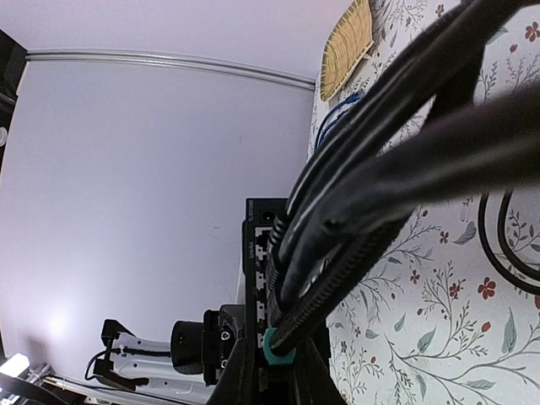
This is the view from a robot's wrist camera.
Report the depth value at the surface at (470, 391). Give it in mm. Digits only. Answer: 150
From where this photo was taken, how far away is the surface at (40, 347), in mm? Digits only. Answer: 635
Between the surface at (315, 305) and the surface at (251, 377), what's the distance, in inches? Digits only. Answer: 1.0
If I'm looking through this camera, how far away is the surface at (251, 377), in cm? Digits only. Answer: 6.4
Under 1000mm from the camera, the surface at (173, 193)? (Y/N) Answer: Y
